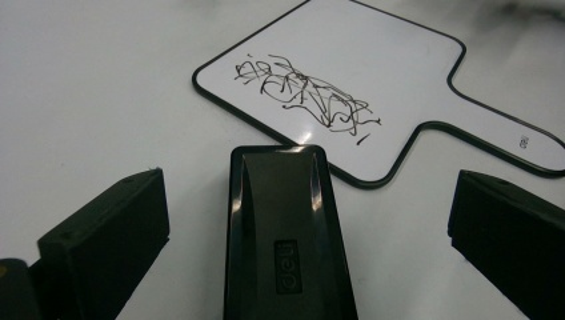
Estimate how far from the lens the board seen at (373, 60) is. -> 9.7 in
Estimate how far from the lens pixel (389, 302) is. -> 5.4 in
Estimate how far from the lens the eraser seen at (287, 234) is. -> 4.9 in
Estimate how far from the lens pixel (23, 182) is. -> 6.4 in
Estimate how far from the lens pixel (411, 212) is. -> 6.5 in
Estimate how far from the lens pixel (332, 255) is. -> 4.7 in
